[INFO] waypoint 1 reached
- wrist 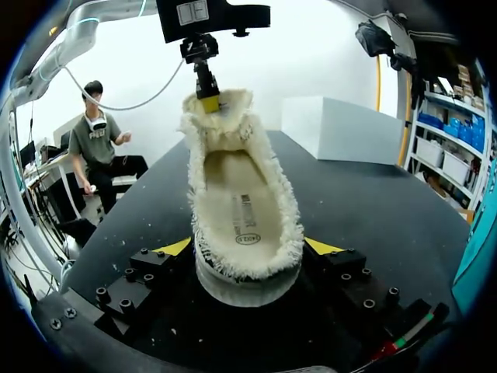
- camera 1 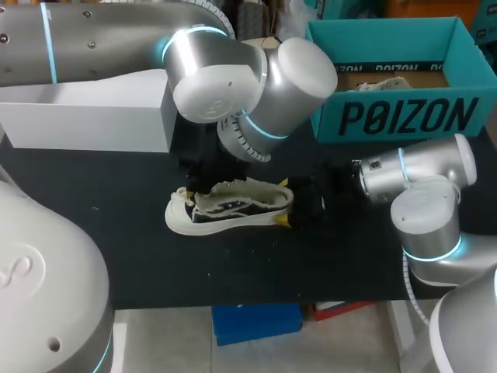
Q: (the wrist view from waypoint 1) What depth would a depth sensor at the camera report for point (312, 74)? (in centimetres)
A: 125.4 centimetres
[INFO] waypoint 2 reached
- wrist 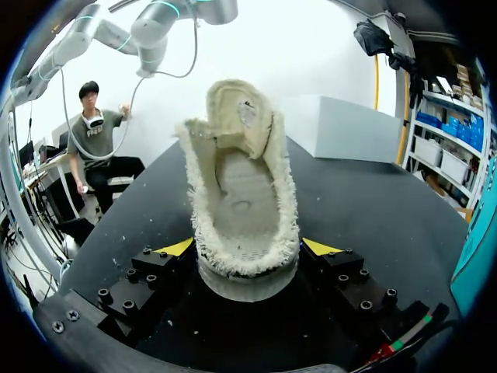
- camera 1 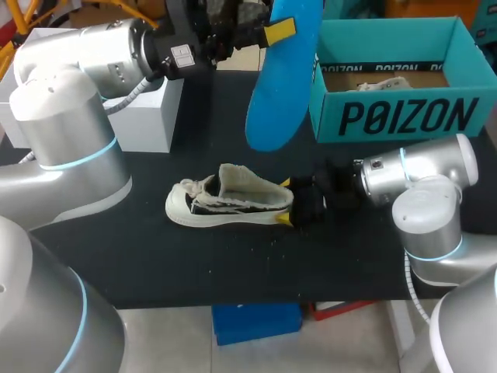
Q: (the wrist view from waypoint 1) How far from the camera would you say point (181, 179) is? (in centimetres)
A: 24.7 centimetres
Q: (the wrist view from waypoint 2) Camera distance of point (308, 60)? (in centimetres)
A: 118.5 centimetres
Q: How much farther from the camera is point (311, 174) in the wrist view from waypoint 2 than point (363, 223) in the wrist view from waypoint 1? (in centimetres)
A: 11.6 centimetres
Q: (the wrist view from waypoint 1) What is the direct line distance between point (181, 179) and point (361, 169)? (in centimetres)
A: 36.5 centimetres
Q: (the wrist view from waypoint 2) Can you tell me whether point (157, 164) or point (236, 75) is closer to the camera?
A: Point (157, 164)
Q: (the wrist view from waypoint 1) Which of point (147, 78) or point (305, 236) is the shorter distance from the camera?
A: Point (305, 236)
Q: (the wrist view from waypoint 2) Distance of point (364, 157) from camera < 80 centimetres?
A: Yes
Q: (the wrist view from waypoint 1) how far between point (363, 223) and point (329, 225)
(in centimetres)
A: 4.7 centimetres
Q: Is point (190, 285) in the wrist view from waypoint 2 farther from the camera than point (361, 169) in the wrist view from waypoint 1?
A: No
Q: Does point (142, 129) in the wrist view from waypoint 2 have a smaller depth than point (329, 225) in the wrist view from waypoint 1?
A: No
